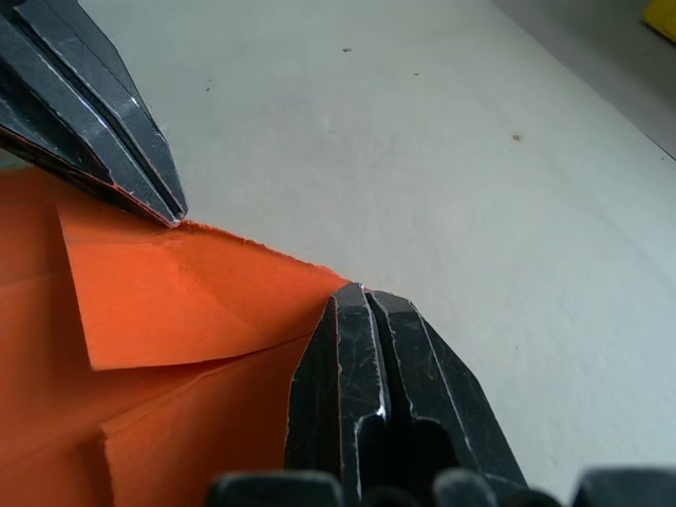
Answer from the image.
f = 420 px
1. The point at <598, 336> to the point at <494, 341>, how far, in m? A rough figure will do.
Around 0.03 metres.
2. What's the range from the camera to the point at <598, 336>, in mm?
Around 109 millimetres.
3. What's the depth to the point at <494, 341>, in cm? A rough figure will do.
Around 11 centimetres.
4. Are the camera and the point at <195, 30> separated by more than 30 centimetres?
No.
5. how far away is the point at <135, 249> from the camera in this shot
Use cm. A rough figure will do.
Around 10 centimetres.
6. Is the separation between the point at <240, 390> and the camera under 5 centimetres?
No.
